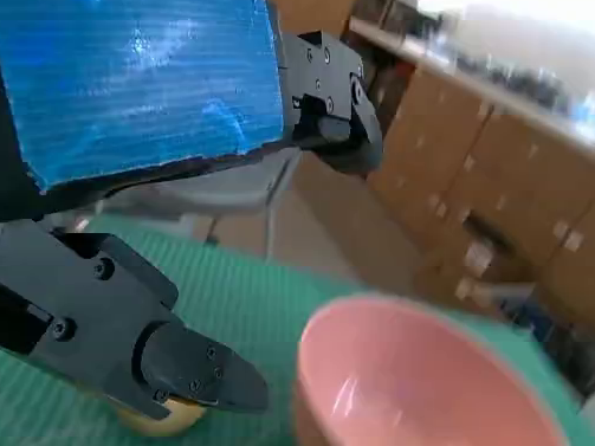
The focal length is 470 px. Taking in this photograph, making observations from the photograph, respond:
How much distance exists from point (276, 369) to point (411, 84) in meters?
2.460

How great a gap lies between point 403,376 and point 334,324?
0.311ft

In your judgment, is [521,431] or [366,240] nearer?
[521,431]

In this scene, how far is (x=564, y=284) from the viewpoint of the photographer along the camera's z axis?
5.731 feet

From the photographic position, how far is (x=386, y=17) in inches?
125.43

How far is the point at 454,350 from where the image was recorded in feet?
1.314

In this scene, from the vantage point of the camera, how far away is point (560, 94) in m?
2.182

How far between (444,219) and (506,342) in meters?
1.766

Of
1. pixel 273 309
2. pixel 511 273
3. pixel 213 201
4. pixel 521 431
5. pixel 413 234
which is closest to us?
pixel 521 431

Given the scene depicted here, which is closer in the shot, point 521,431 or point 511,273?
point 521,431

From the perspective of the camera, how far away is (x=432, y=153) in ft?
7.918

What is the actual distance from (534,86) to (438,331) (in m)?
2.208

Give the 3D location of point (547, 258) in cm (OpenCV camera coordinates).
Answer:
(97.8, 13.9, 181.9)

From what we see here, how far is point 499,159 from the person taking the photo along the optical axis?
2059 mm

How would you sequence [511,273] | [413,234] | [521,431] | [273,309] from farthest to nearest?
[413,234], [511,273], [273,309], [521,431]

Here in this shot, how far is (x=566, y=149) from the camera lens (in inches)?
71.45

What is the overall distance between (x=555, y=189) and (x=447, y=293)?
58.5cm

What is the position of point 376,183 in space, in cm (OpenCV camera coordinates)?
(47.3, -23.3, 279.3)

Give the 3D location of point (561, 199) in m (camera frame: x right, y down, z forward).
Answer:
(1.020, -0.091, 1.800)

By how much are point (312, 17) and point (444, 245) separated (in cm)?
217.0

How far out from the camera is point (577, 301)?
1.699 m

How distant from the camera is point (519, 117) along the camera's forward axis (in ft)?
6.560

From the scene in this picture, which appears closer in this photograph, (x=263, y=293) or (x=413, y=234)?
(x=263, y=293)
